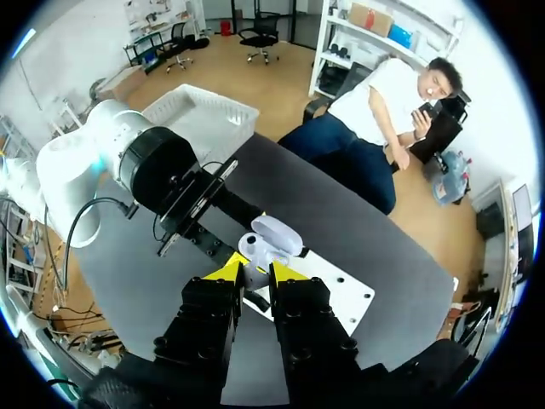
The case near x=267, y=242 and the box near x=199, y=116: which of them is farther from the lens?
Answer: box
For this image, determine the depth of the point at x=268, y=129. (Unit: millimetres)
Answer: 1526
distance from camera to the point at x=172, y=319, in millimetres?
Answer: 280
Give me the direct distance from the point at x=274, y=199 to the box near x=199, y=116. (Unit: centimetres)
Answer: 37.6
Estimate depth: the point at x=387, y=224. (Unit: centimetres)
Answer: 37.4
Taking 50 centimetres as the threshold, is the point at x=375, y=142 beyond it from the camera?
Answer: Yes
